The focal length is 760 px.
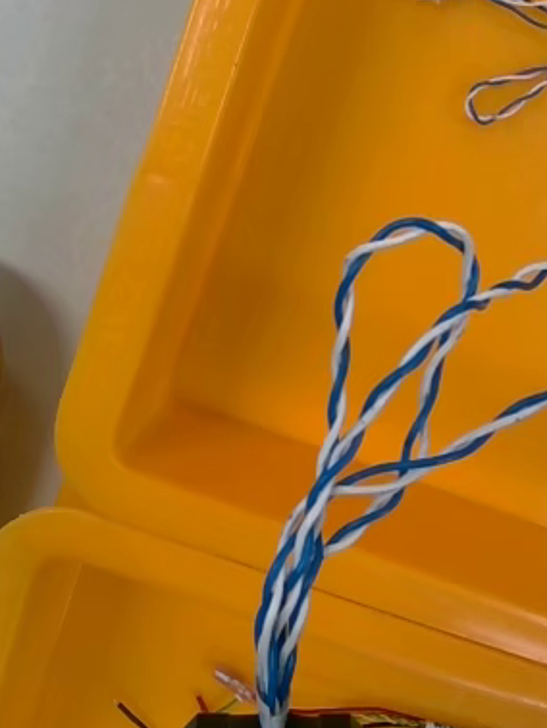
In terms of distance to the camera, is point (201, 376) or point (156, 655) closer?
point (201, 376)

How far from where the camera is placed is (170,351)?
26.4 centimetres

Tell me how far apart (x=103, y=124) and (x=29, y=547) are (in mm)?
138

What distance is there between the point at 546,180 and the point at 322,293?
3.26 inches

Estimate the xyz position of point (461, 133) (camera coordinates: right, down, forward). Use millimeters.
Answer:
(62, -76, 249)

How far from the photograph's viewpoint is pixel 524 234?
255 millimetres

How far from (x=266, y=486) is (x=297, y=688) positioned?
108 millimetres

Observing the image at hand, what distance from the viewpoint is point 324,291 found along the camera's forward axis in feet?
0.86

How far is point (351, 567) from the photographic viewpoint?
0.699 feet

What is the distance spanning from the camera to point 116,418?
205mm

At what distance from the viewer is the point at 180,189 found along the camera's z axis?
0.19 metres

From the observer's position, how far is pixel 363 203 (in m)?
0.26

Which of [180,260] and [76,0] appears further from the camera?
[76,0]

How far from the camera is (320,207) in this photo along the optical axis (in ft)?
0.84

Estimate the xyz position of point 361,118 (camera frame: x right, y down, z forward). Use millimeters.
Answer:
(29, -81, 250)

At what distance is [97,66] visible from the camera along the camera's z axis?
0.820 ft

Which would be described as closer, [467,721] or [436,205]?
[436,205]

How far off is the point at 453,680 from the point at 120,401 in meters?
0.12

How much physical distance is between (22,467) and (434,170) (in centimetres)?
18.1

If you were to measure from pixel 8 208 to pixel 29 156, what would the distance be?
0.02 m

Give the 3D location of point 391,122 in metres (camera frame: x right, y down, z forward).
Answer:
(0.039, -0.079, 0.249)

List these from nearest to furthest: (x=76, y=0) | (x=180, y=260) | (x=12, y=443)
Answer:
(x=180, y=260)
(x=76, y=0)
(x=12, y=443)

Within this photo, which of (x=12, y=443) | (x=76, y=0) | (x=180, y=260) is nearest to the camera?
(x=180, y=260)
